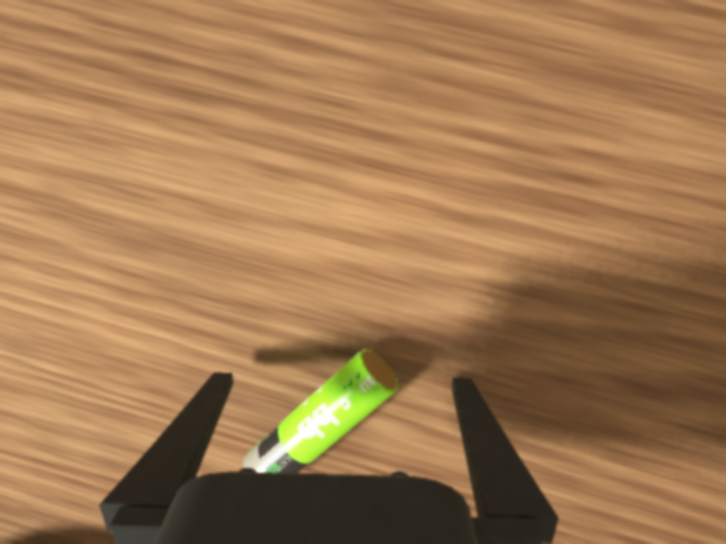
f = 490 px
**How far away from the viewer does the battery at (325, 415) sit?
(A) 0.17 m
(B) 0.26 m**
A

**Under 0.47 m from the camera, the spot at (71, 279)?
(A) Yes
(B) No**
A

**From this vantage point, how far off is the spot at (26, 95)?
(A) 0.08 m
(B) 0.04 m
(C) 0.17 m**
C

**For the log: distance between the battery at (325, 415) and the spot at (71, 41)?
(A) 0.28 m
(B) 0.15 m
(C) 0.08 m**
B

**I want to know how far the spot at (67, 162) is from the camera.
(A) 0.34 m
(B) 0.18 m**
B

